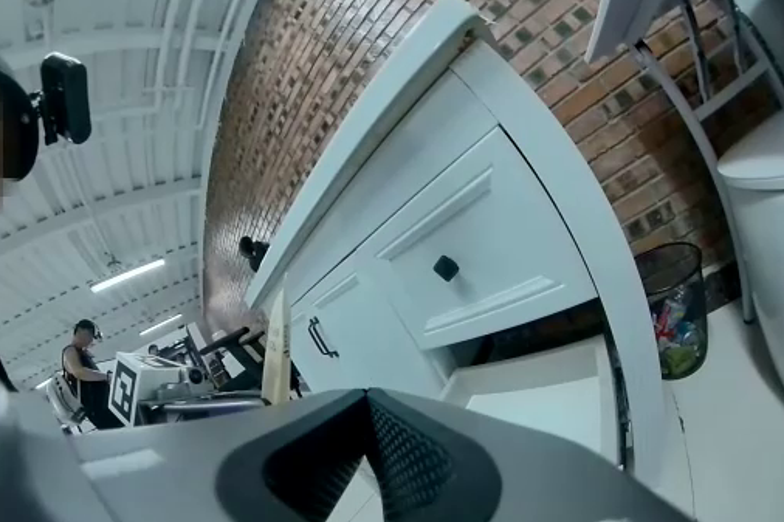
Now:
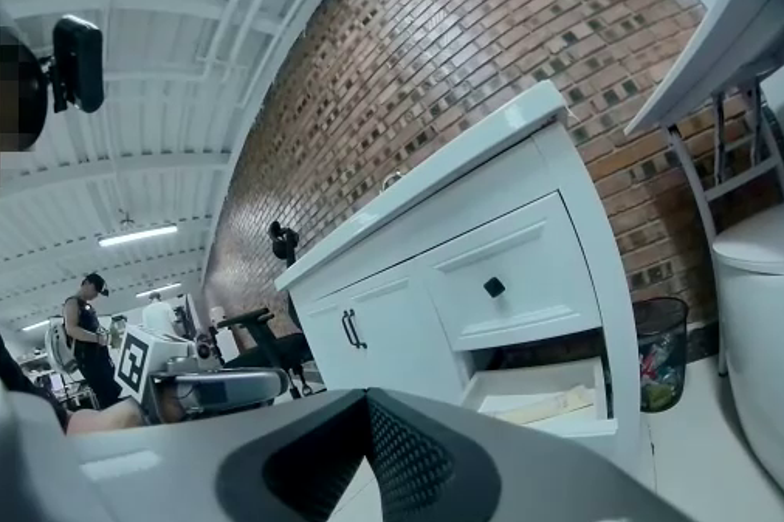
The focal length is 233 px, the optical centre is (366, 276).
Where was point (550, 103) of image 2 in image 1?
[460, 15]
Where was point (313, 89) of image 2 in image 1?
[261, 95]
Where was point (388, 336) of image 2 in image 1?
[355, 342]
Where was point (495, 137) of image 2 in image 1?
[404, 76]
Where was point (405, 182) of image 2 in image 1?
[325, 160]
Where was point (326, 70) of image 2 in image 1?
[269, 73]
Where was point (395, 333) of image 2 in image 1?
[361, 337]
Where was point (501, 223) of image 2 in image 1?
[438, 185]
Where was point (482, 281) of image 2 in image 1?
[432, 262]
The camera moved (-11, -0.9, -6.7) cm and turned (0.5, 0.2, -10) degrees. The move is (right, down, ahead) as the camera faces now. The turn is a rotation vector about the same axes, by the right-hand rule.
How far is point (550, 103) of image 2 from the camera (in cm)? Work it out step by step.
Same point in image 1: (460, 15)
Lens distortion: too large to triangulate
Estimated depth ≈ 22.2 cm
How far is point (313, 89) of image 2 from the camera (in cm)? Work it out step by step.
Same point in image 1: (261, 95)
Lens distortion: too large to triangulate
Estimated depth ≈ 122.0 cm
